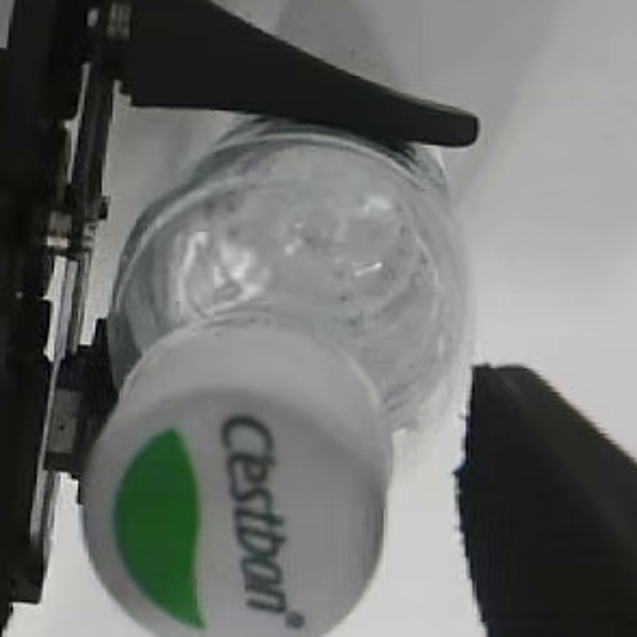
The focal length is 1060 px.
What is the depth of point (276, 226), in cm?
16.3
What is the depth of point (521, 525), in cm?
9.8
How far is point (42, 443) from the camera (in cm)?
21.4
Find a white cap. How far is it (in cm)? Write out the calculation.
Pixel: (237, 473)
Endpoints: (88, 472), (385, 509)
Apparent size = sqrt((385 - 88)^2 + (509 - 472)^2) = 299 px
Physical size ≈ 2.9 cm
Distance = focal length * physical size / apparent size = 1060 * 2.9 / 299 = 10.3 cm
